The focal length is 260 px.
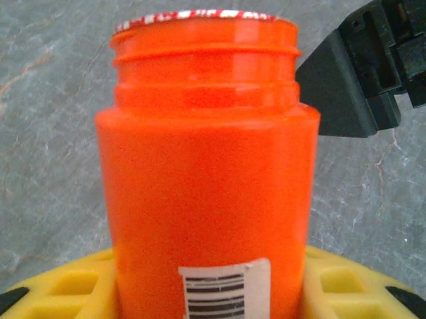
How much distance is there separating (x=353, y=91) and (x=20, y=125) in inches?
10.30

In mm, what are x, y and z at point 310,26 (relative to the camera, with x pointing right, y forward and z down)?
(144, 371, -191)

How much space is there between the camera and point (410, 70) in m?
0.128

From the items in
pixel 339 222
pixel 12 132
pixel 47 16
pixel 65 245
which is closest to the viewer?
pixel 65 245

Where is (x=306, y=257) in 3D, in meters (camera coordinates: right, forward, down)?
(0.027, 0.073, 0.028)

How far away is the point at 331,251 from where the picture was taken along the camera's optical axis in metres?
0.239

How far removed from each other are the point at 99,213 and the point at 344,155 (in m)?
0.255

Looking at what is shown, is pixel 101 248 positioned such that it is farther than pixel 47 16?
No

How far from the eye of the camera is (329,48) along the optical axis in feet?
0.442

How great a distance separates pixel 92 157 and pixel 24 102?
0.084 m

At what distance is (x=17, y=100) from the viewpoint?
0.239 m

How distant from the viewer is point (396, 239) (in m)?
0.257

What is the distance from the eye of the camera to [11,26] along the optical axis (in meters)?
0.271

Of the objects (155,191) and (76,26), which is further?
(76,26)

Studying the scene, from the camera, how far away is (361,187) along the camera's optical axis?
27.4 centimetres

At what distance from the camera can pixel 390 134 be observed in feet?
1.033

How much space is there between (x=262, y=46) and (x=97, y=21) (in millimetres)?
317
